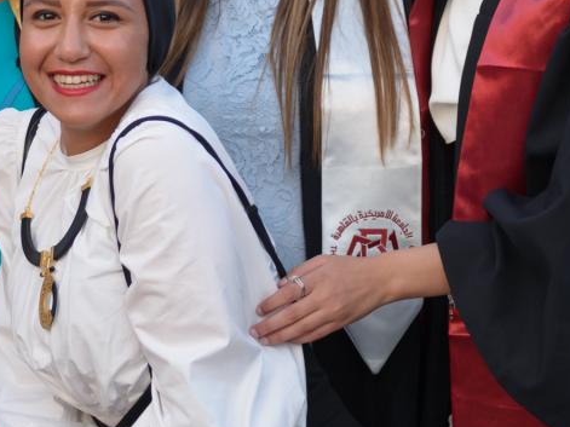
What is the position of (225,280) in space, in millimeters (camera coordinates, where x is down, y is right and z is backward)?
(96, -86, -2508)

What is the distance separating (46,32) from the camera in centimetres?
269

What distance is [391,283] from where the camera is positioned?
281cm

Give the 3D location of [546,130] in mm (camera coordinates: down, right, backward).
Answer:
(-132, 404, -2776)

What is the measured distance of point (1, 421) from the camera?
9.08ft

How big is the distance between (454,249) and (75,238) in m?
0.60

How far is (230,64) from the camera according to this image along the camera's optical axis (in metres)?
3.11

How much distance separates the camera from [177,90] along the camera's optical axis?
9.62 feet

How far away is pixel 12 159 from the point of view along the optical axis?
9.38 feet

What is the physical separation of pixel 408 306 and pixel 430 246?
19 centimetres

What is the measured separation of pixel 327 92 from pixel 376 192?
0.19 m

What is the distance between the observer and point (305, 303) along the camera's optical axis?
2634mm

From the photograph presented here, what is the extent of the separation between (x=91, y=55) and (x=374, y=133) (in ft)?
1.95

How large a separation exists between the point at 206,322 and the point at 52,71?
50 centimetres

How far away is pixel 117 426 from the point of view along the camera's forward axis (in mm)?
2656

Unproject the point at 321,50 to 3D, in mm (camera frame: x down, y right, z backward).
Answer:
(-289, 63, -3073)

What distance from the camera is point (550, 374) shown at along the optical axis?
2.71 m

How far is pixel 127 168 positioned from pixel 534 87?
26.8 inches
